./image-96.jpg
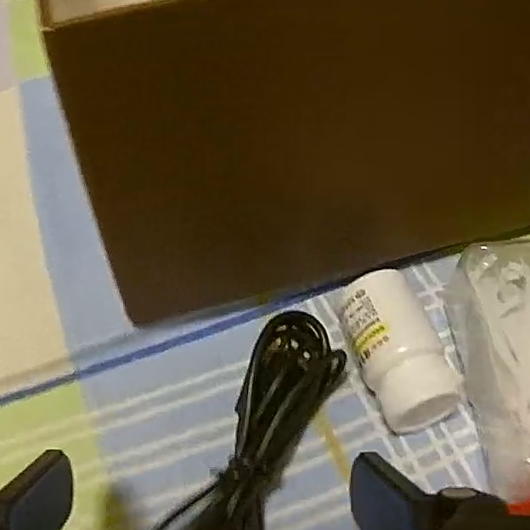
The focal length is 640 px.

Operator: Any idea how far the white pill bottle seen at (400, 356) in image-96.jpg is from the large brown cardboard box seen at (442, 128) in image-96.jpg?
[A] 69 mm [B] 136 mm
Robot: [A] 69 mm
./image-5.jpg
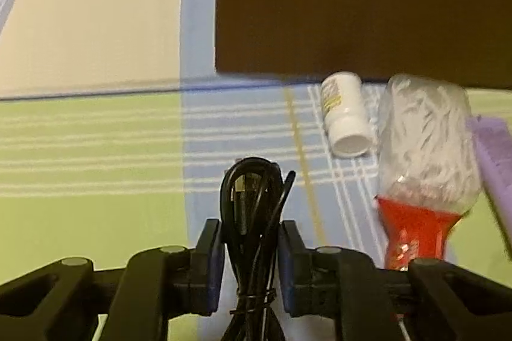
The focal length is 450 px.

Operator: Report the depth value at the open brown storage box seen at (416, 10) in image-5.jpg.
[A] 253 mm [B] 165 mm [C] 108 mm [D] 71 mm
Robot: [A] 253 mm
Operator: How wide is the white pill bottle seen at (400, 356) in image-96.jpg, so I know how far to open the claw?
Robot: 27 mm
